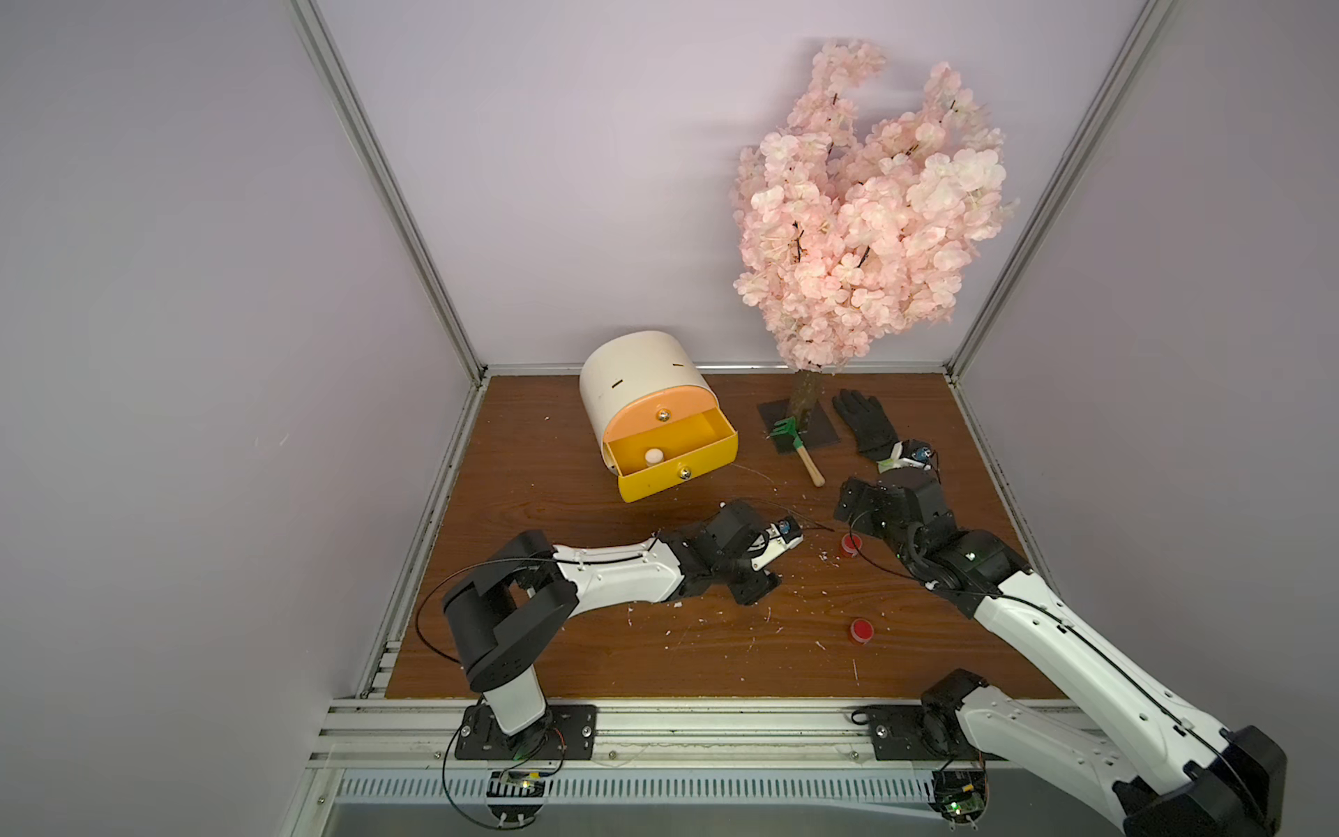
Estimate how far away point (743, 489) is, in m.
1.014
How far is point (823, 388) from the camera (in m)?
1.192
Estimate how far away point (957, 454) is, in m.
1.081
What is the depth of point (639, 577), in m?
0.561
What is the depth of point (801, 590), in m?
0.887
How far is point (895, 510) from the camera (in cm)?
58.8
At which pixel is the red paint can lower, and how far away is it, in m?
(862, 629), 0.814 m
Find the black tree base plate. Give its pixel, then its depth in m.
(817, 430), 1.105 m
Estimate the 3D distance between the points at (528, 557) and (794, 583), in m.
0.563
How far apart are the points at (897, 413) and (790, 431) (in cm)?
26.1
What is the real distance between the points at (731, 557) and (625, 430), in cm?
29.2
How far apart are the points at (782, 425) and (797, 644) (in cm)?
42.1
